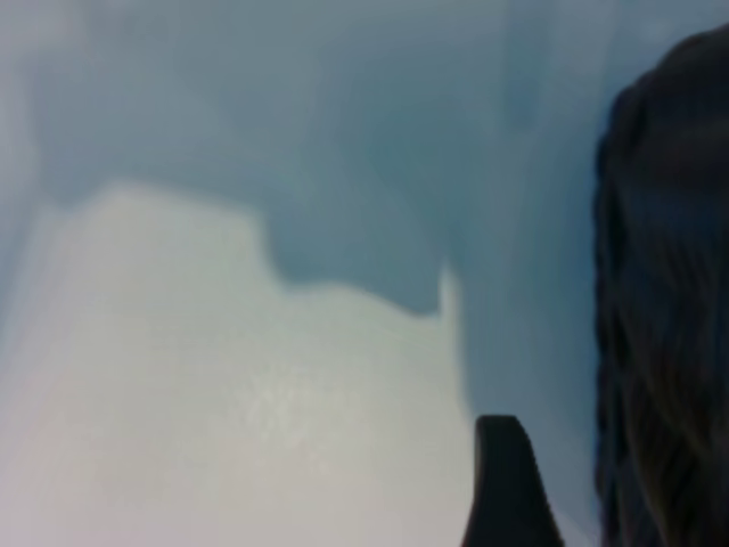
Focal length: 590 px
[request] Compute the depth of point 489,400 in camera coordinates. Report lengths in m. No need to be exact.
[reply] about 0.19 metres
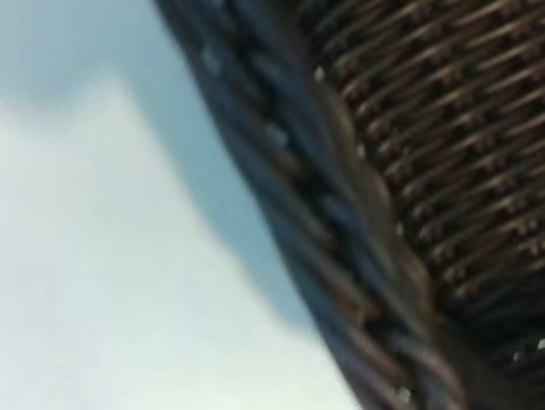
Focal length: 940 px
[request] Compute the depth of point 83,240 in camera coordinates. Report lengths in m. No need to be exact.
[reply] about 0.26 metres
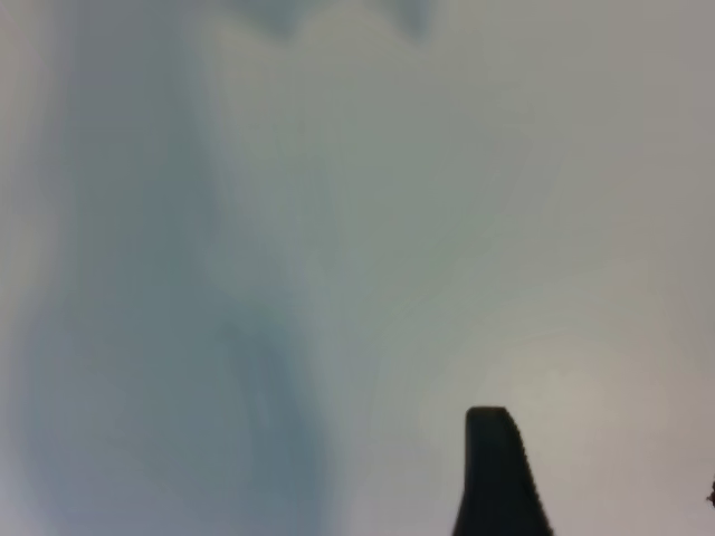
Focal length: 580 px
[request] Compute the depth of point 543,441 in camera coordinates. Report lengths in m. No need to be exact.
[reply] about 0.27 metres
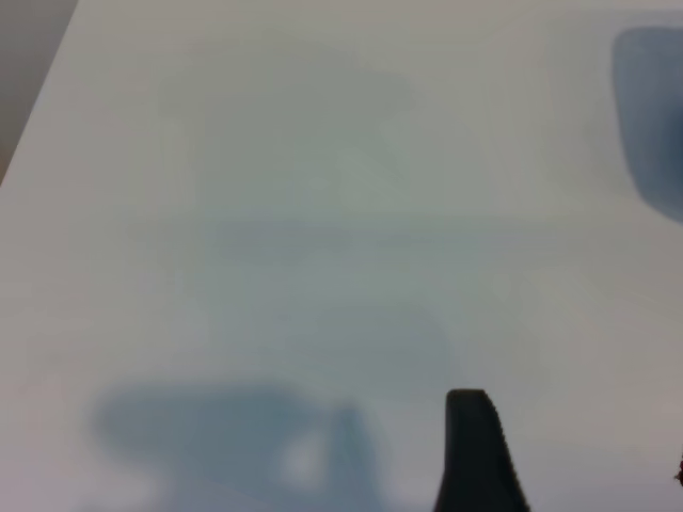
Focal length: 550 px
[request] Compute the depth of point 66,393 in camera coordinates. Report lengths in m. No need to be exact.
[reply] about 0.25 metres
